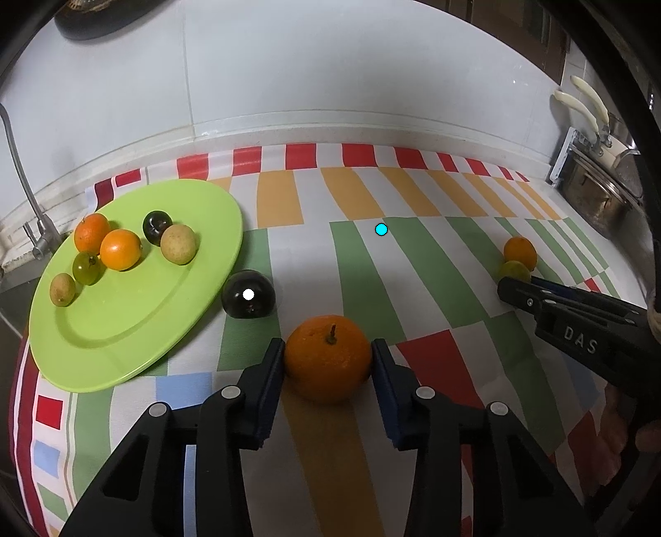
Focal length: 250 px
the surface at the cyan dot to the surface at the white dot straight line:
12.5 cm
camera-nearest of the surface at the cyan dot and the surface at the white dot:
the surface at the white dot
